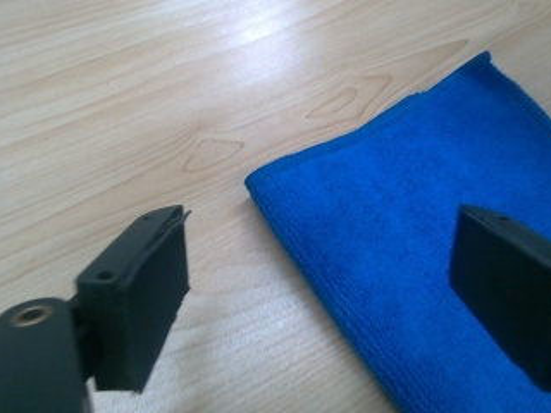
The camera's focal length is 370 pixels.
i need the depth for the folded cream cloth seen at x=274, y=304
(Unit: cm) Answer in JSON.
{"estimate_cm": null}
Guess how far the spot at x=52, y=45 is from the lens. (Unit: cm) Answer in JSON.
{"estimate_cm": 20.0}
